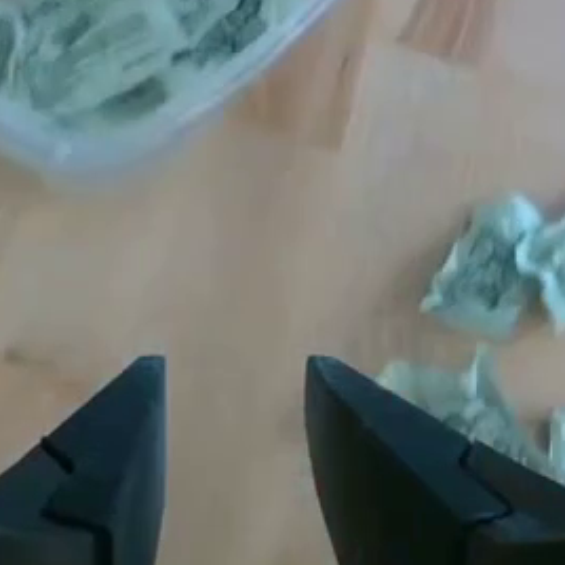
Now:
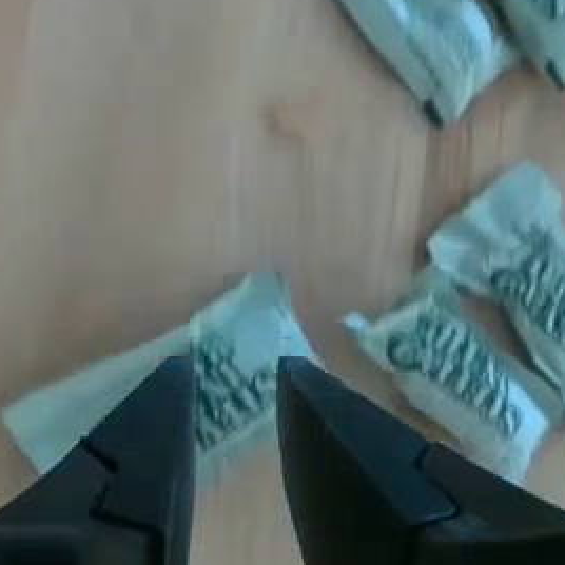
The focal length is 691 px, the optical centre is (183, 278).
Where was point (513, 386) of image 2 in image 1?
out of view
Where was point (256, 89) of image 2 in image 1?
[270, 555]
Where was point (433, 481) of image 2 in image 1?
on the gripper
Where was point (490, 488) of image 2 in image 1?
on the gripper
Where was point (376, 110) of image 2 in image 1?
out of view
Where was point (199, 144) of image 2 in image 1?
out of view
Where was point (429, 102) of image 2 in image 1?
out of view
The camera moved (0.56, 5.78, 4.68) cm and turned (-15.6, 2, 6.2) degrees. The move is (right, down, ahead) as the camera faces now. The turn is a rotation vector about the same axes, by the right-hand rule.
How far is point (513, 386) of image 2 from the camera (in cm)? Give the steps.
Match in image 1: out of view, so can't triangulate
Depth by eye ≈ 14.0 cm
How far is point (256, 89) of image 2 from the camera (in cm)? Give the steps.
Match in image 1: (270, 555)
Lens distortion: small
With the camera's turn undone = (270, 555) rotated by (15.6, -2, -6.2) degrees = (258, 345)
Disparity in y = 345 - 89 = 256 px
Pixels from centre = 345 - 278 = 67 px
Depth = (focal length × move down - pixels from centre × move ahead) / disparity = (691 × 5.78 - 67 × 4.68) / 256 = (3993.98 - 313.56) / 256 = 3680.42 / 256 = 14.4 cm
